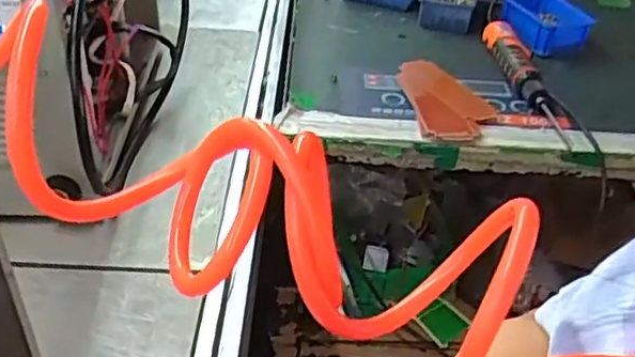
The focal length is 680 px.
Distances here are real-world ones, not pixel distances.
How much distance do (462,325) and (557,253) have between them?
21.2 cm

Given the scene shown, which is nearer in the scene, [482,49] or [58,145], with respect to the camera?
[58,145]

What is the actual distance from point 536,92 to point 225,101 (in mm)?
437

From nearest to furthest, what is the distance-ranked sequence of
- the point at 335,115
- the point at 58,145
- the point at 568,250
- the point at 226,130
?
the point at 226,130
the point at 58,145
the point at 335,115
the point at 568,250

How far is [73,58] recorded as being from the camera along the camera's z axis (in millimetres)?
645

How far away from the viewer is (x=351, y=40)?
1.119 m

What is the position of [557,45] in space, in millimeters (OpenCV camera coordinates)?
(380, -210, 1088)

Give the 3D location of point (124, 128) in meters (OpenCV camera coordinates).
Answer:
(-0.256, -0.066, 0.905)

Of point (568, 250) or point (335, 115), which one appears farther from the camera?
point (568, 250)

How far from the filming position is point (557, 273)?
3.937 ft

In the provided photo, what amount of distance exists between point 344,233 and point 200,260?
0.477 meters

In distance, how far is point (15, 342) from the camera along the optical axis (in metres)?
0.550

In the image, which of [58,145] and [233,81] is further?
[233,81]

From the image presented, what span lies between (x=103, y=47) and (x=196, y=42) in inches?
9.34

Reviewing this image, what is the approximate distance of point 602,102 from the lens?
1.042 m

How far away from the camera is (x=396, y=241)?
1.191m

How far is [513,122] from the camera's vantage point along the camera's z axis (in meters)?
0.927

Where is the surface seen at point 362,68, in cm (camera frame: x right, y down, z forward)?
(6.8, -16.4, 103.1)

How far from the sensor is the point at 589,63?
1093 millimetres

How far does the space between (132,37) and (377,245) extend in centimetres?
52.7

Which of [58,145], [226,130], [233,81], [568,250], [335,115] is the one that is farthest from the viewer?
[568,250]

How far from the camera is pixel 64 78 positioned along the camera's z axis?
64.0 centimetres

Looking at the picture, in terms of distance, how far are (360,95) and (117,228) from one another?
0.384 meters
